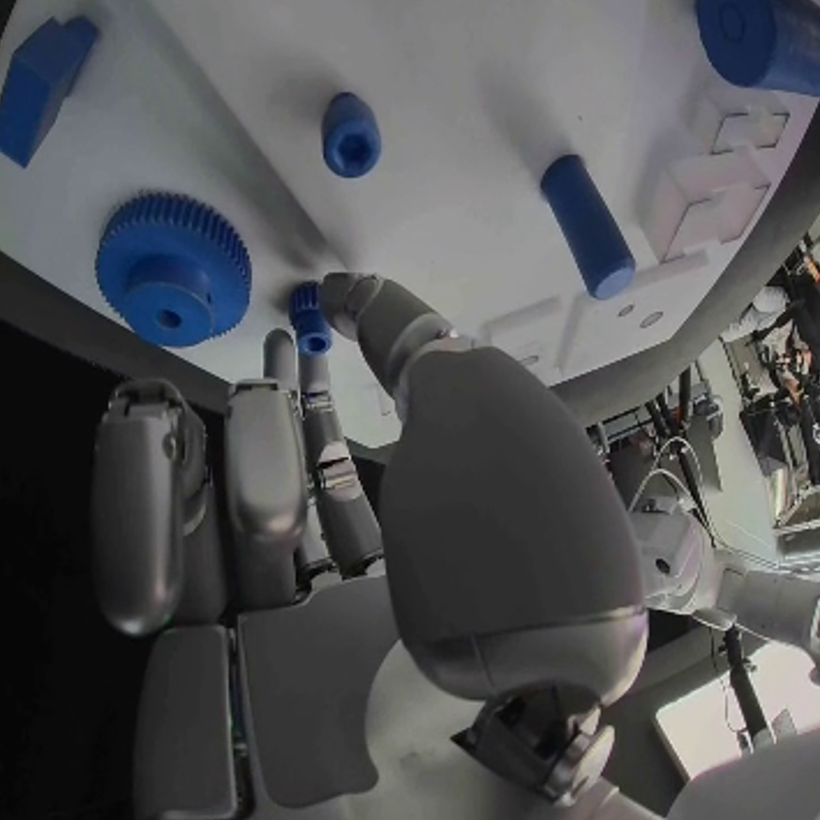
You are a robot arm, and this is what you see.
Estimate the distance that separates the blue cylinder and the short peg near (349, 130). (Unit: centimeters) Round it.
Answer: approximately 7 centimetres
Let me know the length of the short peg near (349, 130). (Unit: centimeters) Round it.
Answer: approximately 2 centimetres
